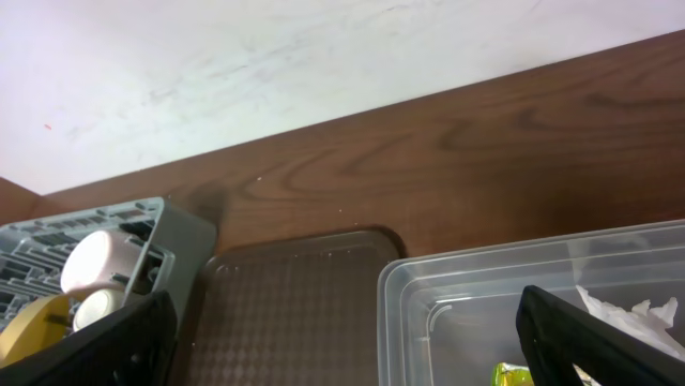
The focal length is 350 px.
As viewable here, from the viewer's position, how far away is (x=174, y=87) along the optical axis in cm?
53.3

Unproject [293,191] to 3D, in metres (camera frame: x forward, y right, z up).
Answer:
(0.513, -0.067, 0.000)

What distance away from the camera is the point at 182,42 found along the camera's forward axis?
0.464m

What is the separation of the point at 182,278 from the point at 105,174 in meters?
0.471

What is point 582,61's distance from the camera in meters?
0.409

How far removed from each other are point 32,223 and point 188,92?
403mm

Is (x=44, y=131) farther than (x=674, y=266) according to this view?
Yes

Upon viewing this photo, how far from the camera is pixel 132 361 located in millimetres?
82

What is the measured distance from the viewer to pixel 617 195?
323mm

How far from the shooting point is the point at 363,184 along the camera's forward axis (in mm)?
462

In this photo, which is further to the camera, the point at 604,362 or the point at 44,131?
the point at 44,131

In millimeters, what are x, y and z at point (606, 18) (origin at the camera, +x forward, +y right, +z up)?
(375, 291, 188)

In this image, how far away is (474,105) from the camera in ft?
1.465

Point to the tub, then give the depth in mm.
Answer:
(450, 281), 298 mm

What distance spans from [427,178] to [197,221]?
33.4 cm

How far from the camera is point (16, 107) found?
0.621 metres

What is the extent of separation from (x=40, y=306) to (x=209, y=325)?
7.78 inches

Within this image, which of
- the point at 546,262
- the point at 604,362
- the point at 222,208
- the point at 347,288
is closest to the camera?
the point at 604,362
